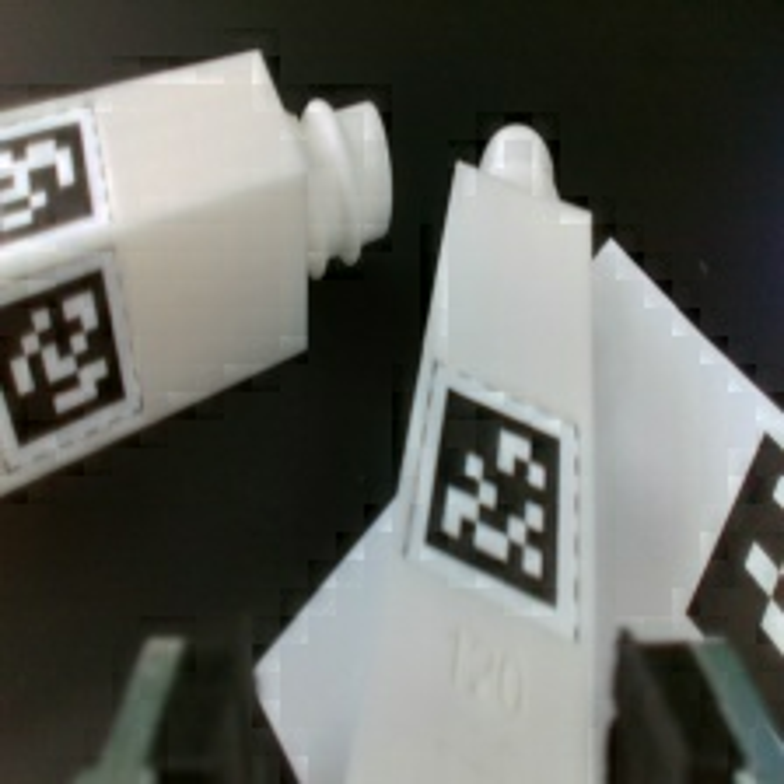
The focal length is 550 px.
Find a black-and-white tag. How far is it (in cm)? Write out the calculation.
Location: (495, 498)
Edges: (420, 491), (576, 511)
Size in the image = sqrt((576 - 420)^2 + (511 - 491)^2) = 157 px
Physical size: about 2.5 cm
Distance from the camera = focal length * physical size / size in the image = 550 * 2.5 / 157 = 8.8 cm
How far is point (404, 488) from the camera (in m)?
0.09
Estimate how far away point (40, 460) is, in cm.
11.3
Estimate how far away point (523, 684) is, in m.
0.07
